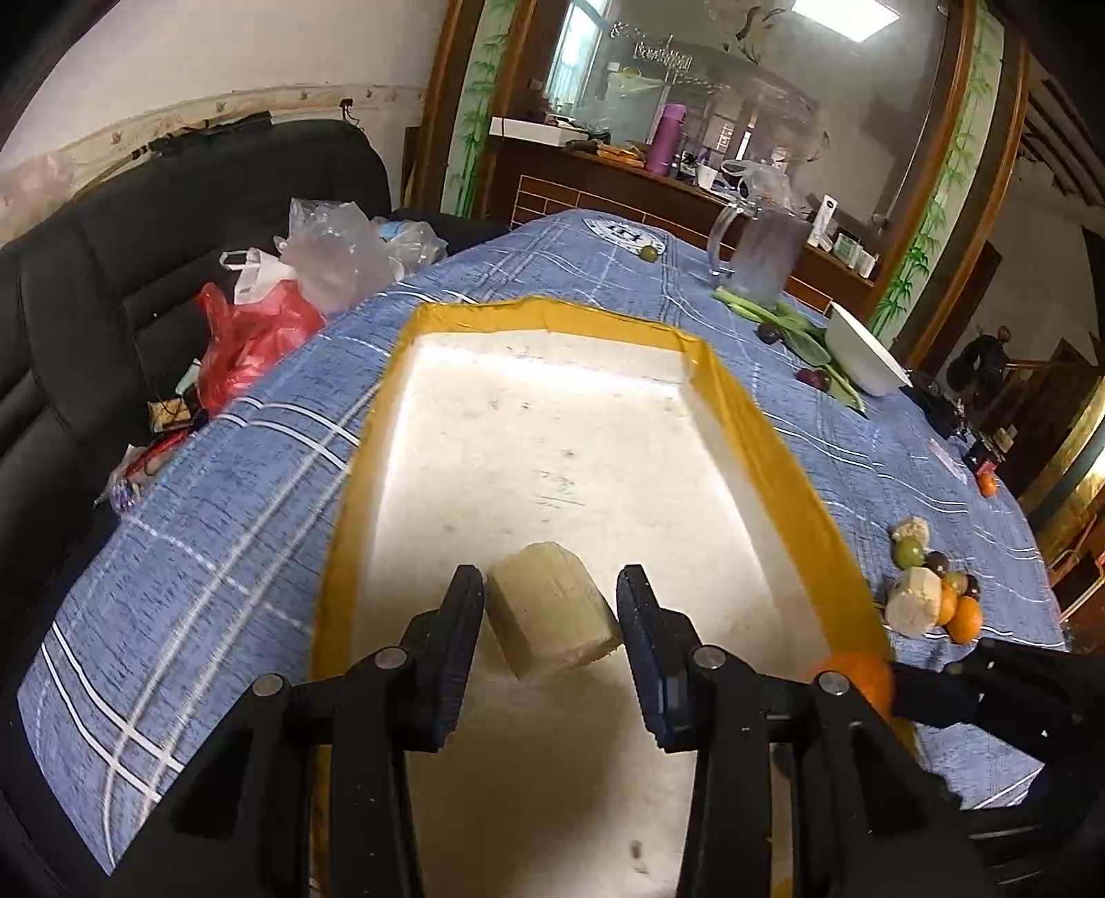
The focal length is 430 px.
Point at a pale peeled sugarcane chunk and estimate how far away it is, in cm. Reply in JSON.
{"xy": [550, 619], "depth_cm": 10.8}
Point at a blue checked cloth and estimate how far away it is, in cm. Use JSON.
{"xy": [197, 599], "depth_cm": 10.4}
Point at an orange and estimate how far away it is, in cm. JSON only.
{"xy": [865, 669], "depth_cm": 10.0}
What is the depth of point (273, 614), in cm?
11.6
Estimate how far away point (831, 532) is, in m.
0.15
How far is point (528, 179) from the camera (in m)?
1.04
